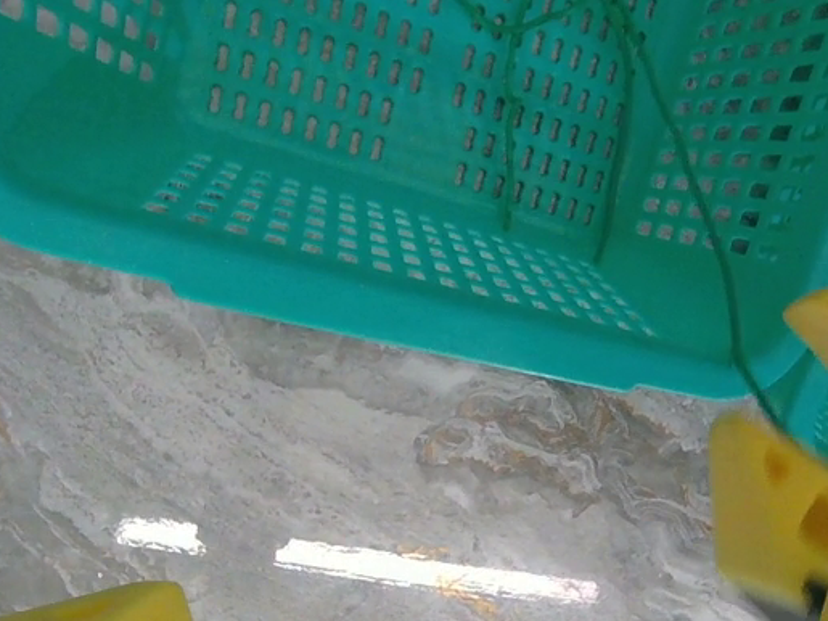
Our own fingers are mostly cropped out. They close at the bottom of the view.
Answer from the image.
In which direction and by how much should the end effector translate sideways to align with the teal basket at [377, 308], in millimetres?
left by 35mm

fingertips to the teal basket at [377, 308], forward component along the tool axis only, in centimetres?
9.9cm

